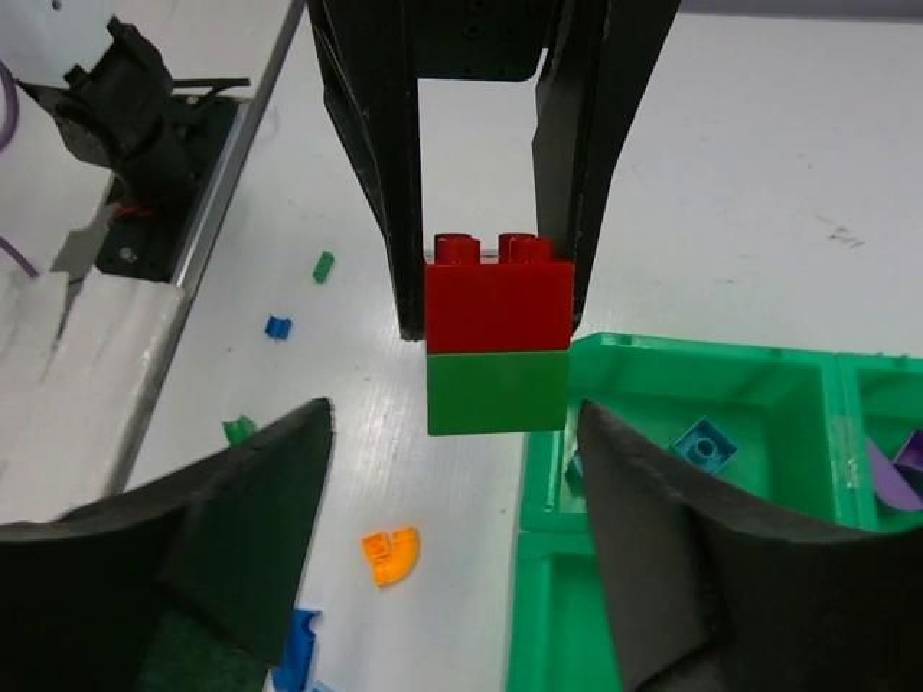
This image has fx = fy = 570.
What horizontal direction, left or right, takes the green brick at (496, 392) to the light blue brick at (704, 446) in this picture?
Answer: right
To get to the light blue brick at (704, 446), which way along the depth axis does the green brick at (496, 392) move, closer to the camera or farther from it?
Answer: farther
